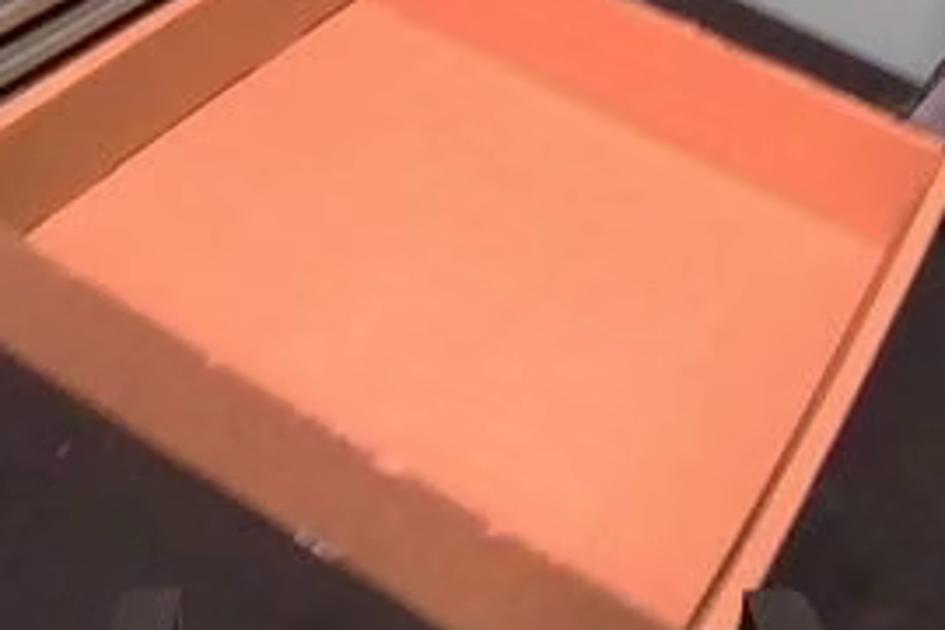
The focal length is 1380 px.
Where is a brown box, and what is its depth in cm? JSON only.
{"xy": [502, 278], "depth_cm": 36.8}
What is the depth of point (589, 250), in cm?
38.3
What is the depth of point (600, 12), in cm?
42.1
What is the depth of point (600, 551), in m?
0.304
